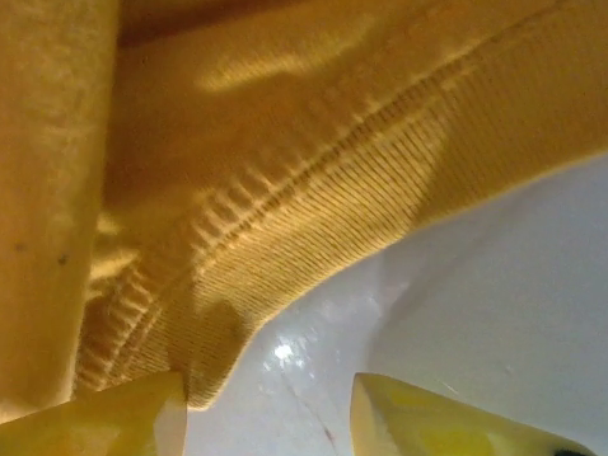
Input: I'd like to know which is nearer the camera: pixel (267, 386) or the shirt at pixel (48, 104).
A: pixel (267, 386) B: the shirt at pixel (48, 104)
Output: B
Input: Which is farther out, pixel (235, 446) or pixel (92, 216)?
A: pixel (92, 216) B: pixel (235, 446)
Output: B
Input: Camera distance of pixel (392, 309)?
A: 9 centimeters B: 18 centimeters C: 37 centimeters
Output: A
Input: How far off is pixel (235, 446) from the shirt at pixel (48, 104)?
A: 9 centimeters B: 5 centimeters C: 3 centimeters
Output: A
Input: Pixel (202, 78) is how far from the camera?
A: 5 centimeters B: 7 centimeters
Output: B
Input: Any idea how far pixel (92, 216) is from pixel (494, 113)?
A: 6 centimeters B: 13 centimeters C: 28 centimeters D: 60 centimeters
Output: A
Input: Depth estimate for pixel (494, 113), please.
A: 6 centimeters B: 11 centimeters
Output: A
